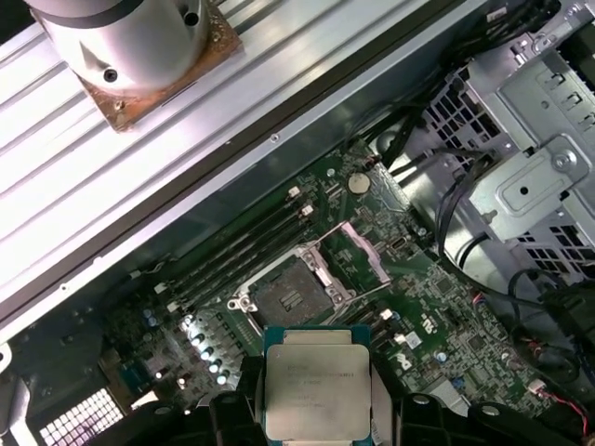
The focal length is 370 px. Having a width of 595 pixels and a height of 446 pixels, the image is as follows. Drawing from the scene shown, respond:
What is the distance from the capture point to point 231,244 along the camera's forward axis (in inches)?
13.46

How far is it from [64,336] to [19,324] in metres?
0.07

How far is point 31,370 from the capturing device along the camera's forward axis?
0.22 metres

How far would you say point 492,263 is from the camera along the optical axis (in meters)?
0.35

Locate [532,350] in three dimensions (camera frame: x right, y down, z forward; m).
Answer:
(0.214, 0.112, 0.330)

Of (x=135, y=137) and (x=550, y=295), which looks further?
(x=135, y=137)

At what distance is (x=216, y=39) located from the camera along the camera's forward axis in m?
0.37

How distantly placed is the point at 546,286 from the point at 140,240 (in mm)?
360

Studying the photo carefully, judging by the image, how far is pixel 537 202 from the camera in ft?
0.86

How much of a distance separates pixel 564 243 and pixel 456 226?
89mm

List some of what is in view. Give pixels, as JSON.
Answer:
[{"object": "cpu cover", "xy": [369, 254]}]

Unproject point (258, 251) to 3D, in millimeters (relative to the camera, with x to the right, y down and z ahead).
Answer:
(-34, 23, 341)

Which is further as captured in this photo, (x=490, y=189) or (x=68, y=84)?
(x=68, y=84)

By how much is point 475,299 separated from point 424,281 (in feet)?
0.15

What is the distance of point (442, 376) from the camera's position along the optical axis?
328 mm

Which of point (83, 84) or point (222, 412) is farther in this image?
point (83, 84)

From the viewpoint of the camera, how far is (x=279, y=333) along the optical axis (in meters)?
0.15

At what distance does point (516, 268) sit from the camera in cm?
35.3
